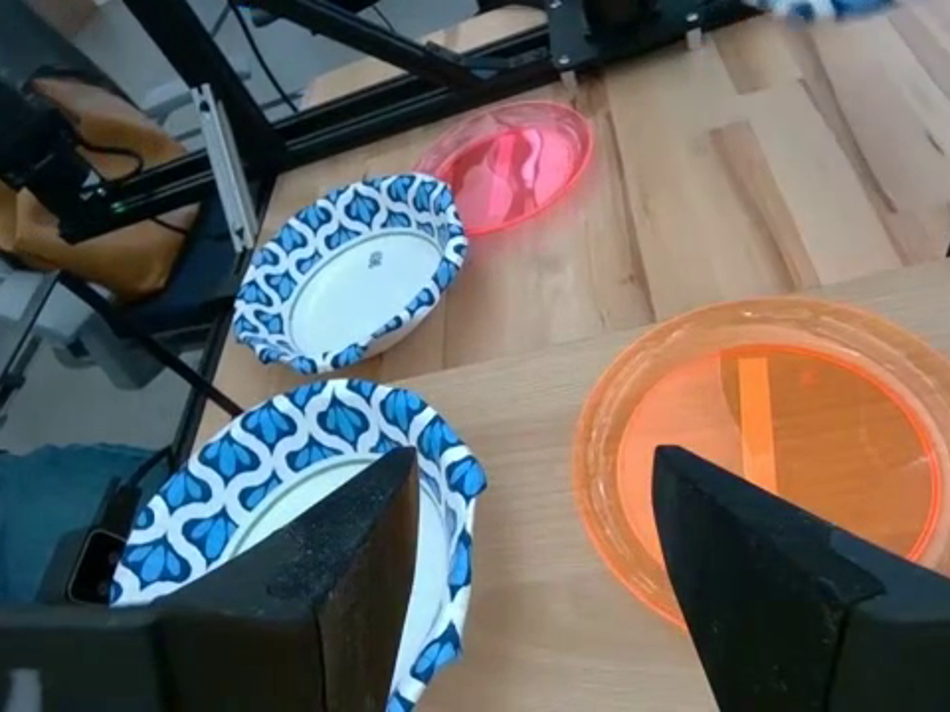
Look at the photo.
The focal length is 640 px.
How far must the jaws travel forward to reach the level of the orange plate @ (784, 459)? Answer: Along the gripper's pointing direction, the orange plate @ (784, 459) lies ahead of the fingertips by 13.5 centimeters.
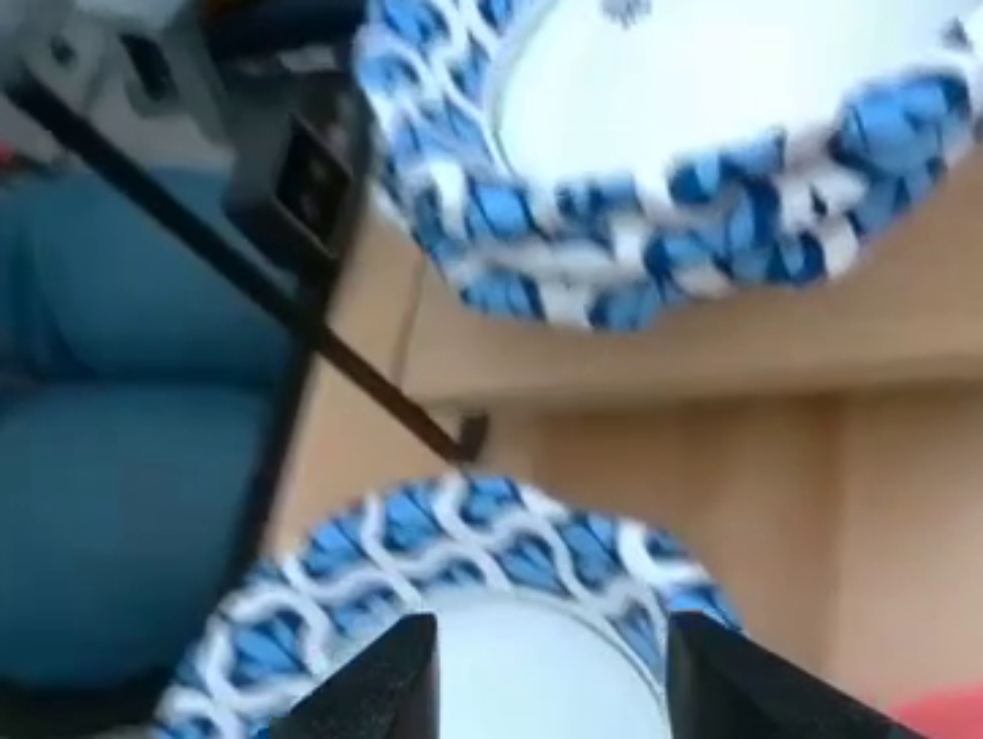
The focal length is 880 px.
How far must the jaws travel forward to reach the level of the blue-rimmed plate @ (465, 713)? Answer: Along the gripper's pointing direction, the blue-rimmed plate @ (465, 713) lies ahead of the fingertips by 13.2 centimeters.
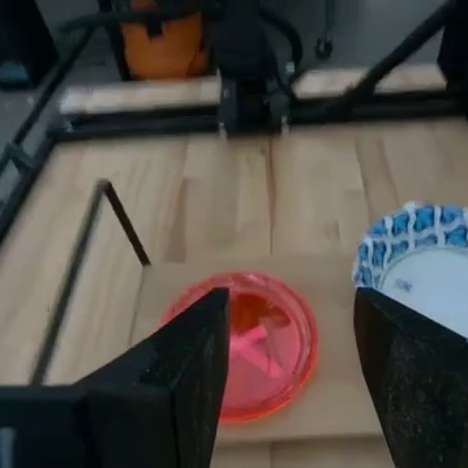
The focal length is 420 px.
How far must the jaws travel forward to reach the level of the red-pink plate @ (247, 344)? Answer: Along the gripper's pointing direction, the red-pink plate @ (247, 344) lies ahead of the fingertips by 25.9 centimeters.
